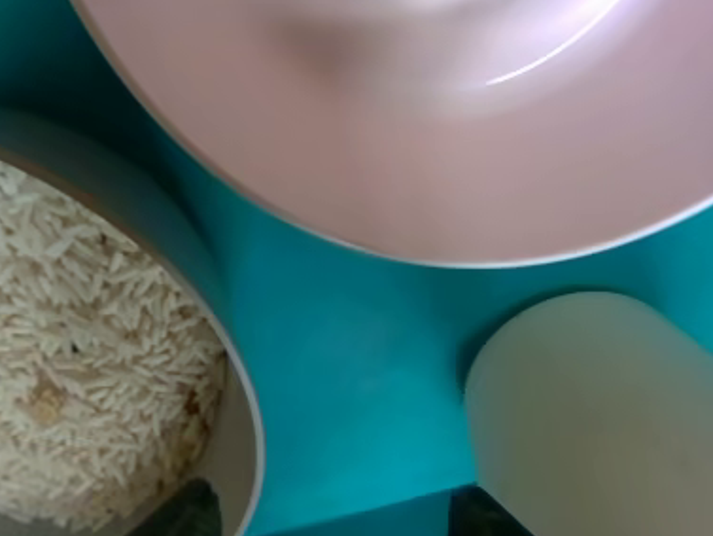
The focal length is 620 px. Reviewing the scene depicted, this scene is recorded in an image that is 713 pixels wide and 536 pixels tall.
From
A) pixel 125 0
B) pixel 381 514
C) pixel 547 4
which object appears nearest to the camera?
pixel 125 0

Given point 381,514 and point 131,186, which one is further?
point 381,514

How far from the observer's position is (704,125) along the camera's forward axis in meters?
0.10

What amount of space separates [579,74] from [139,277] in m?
0.10

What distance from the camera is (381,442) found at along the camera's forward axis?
178mm

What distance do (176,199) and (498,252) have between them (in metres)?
0.08

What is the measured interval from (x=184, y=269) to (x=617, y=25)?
0.09 meters

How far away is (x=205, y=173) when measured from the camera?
0.442 feet

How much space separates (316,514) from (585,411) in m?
0.10

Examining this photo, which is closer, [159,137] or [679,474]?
[679,474]

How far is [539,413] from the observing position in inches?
4.95

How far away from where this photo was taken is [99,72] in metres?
0.12

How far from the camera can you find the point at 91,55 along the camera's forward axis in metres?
0.12

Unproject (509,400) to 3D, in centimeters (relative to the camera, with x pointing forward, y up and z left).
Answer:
(13.7, -3.0, -3.4)

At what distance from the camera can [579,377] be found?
0.13 m

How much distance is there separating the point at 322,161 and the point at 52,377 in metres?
0.09

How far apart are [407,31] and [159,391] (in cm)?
9.5

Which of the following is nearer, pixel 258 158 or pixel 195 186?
pixel 258 158

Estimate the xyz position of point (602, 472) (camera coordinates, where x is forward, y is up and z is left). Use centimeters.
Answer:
(10.4, -3.5, -4.2)

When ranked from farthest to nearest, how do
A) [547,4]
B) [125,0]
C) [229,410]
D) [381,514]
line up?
[381,514]
[229,410]
[547,4]
[125,0]

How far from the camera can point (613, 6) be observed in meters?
0.12

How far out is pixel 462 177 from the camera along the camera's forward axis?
0.344 feet

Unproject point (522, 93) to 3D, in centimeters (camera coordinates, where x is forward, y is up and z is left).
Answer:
(11.9, 3.3, -3.1)
